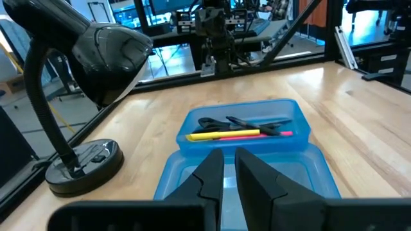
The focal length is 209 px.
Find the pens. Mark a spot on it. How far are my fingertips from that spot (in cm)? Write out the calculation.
Where the fingertips would meet: pixel (226, 153), depth ≈ 11.0 cm
Pens: pixel (239, 134), depth ≈ 35.3 cm
Forward = object depth − fingertip depth = 35.3 − 11.0 = 24.3 cm
Right of the fingertips ≈ 4.4 cm
Down from the fingertips ≈ 1.0 cm
Straight-line distance = √(forward² + right² + down²) = √(24.3² + 4.4² + 1.0²) = 24.7 cm
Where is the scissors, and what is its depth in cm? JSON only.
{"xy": [218, 125], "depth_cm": 41.2}
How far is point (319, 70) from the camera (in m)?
0.600
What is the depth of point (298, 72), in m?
0.610
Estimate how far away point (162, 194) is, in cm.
28.2
